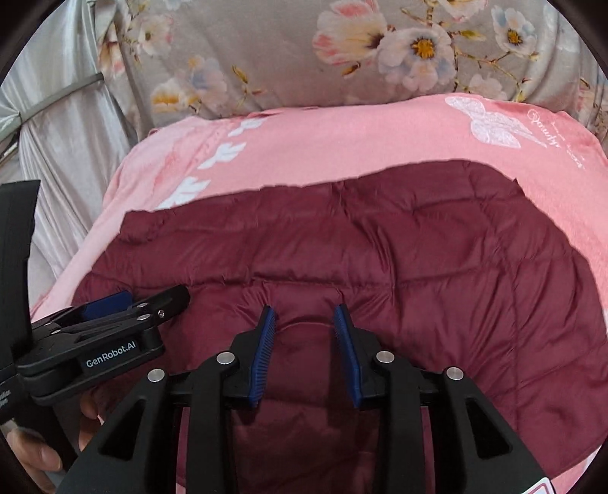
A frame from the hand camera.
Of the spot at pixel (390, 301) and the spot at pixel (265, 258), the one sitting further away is the spot at pixel (265, 258).
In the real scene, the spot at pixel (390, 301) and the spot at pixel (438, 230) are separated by 58mm, point to point.
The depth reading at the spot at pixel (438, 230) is 132mm.
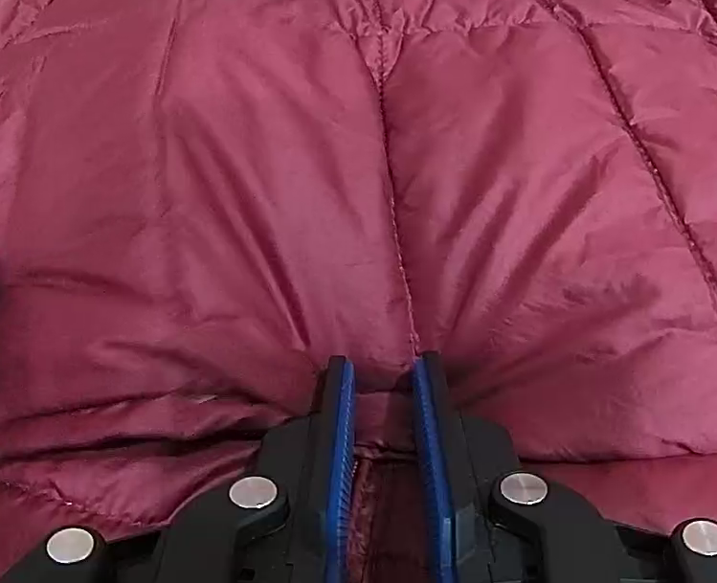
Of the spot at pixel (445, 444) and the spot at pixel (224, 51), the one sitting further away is the spot at pixel (224, 51).
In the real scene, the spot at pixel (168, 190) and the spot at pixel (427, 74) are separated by 76mm, point to point.
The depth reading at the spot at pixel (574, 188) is 124mm.
